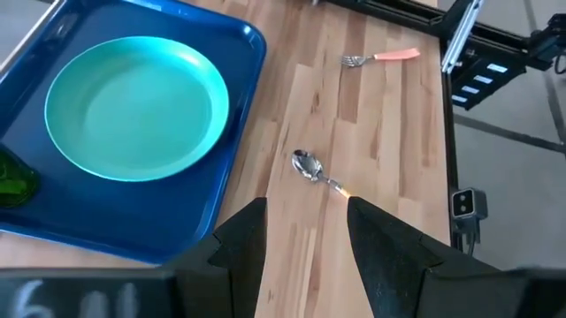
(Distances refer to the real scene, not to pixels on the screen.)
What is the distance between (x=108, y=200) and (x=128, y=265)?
0.097 meters

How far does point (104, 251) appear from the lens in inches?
14.06

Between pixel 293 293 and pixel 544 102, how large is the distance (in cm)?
234.3

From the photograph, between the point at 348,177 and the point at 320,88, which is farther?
the point at 320,88

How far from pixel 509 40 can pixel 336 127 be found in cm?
57.5

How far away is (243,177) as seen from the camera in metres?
0.453

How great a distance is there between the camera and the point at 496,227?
4.694 ft

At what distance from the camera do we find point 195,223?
410mm

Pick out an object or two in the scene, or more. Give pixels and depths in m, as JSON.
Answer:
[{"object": "plate", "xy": [137, 106], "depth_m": 0.456}]

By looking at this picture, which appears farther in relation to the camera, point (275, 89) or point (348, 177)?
point (275, 89)

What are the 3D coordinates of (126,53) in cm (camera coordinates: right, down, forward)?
(-26.3, -18.0, 47.3)

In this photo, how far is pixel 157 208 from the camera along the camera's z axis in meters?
0.408

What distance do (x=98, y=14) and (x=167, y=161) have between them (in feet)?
1.095

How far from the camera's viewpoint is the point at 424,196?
0.501 metres

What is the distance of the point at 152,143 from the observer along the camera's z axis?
43.7 centimetres

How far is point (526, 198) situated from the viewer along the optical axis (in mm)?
1539

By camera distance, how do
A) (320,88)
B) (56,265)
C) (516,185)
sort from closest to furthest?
(56,265) < (320,88) < (516,185)

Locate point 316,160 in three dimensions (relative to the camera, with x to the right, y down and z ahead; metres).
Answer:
(0.053, -0.002, 0.485)
